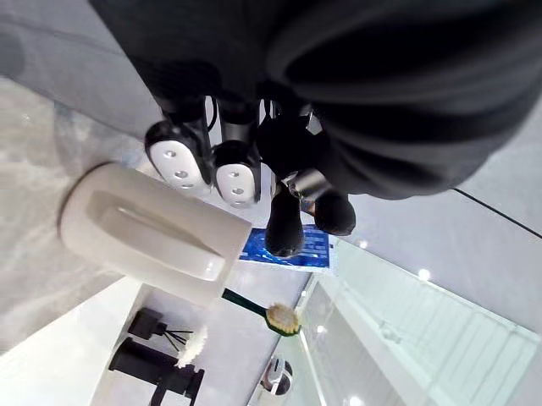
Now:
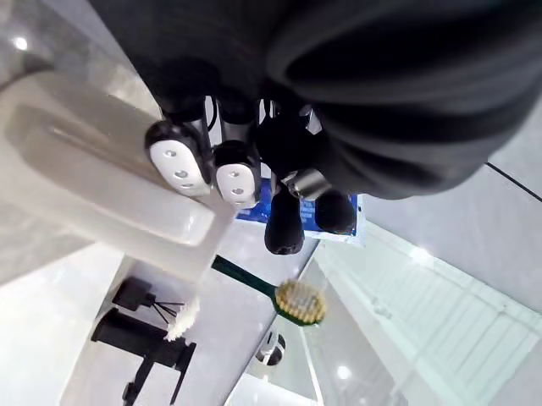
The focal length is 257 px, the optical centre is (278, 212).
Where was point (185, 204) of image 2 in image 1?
[207, 253]
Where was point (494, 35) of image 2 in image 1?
on the gripper
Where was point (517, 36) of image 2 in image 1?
on the gripper
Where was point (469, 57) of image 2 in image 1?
on the gripper
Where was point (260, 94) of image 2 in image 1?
on the gripper
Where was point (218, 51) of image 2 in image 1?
on the gripper
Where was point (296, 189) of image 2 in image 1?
on the gripper
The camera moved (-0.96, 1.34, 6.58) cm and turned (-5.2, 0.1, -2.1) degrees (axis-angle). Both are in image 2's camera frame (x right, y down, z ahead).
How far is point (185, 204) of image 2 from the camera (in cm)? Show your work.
Same point in image 1: (207, 253)
Lens distortion: small
With the camera's turn undone = (207, 253) rotated by (5.2, -0.1, 2.1) degrees = (206, 227)
Parallax in y = 227 - 204 = 23 px
Pixels from centre = 227 - 212 = 15 px
Depth = (focal length × move down - pixels from centre × move ahead) / parallax = (257 × 1.34 - 15 × 6.58) / 23 = (344.38 - 98.7) / 23 = 245.68 / 23 = 10.7 cm
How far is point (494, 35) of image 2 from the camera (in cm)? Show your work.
Same point in image 1: it moves with the camera, so can't triangulate
Depth by eye ≈ 3.5 cm
